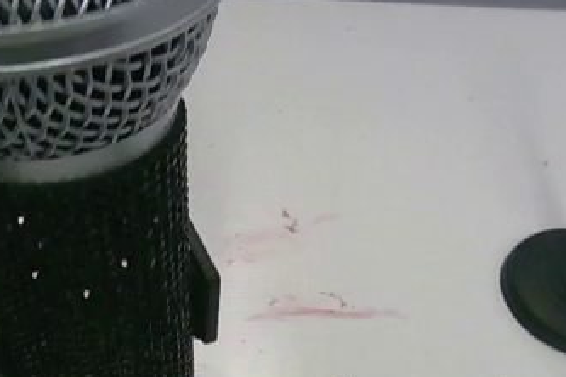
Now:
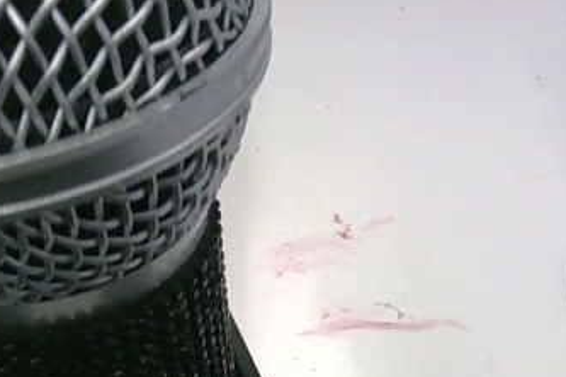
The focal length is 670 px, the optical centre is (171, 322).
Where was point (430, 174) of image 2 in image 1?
[372, 177]
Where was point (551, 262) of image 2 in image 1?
[480, 262]
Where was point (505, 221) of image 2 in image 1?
[440, 223]
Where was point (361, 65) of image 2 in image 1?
[310, 76]
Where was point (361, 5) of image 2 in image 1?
[311, 23]
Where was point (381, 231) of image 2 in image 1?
[326, 227]
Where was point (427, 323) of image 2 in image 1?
[368, 312]
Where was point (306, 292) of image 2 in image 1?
[255, 280]
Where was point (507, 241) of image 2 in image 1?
[441, 241]
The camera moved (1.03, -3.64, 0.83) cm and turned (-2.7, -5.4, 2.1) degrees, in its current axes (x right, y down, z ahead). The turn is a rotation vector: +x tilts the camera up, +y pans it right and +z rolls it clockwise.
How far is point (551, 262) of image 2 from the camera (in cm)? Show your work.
In image 1: (480, 262)
Lens distortion: small
Corrected for the turn = (480, 262) rotated by (2.7, 5.4, -2.1) degrees = (559, 213)
Parallax in y = 213 - 262 = -49 px
Pixels from centre = 213 - 322 = -109 px
Depth = (focal length × move down - pixels from centre × move ahead) / parallax = (670 × (-3.64) - (-109) × 0.83) / (-49) = (-2438.8 - (-90.47)) / (-49) = -2348.33 / (-49) = 47.9 cm
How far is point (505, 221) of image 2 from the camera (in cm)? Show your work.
In image 1: (440, 223)
Lens distortion: small
Corrected for the turn = (440, 223) rotated by (2.7, 5.4, -2.1) degrees = (515, 174)
Parallax in y = 174 - 221 = -47 px
Pixels from centre = 174 - 322 = -148 px
Depth = (focal length × move down - pixels from centre × move ahead) / parallax = (670 × (-3.64) - (-148) × 0.83) / (-47) = (-2438.8 - (-122.84)) / (-47) = -2315.96 / (-47) = 49.3 cm
